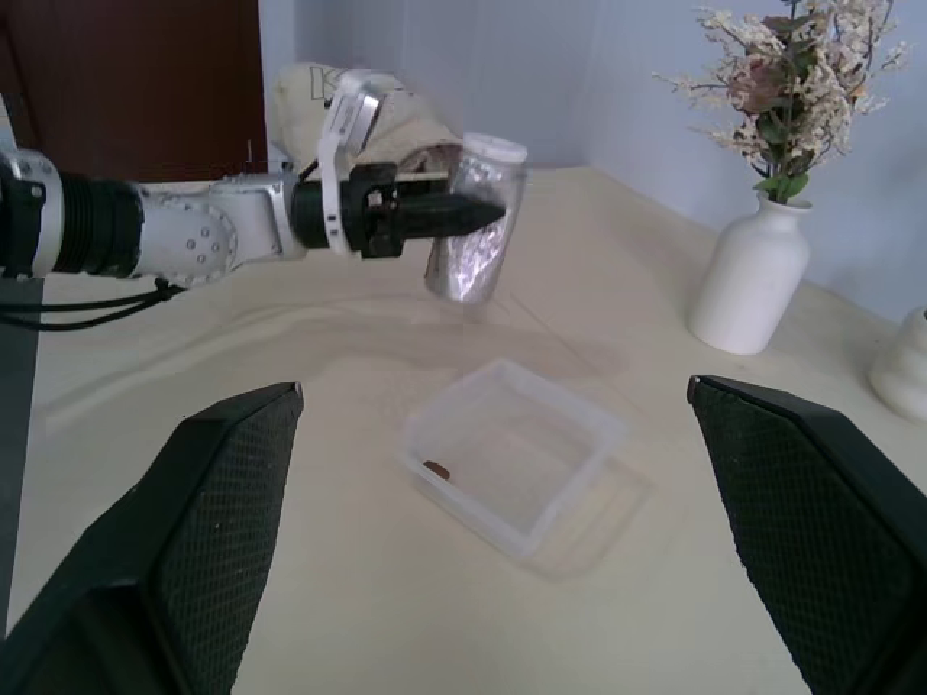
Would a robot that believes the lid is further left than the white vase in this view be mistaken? no
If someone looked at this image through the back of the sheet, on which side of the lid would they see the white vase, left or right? left
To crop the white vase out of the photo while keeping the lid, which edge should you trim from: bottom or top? bottom
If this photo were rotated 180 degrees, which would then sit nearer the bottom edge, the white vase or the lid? the lid
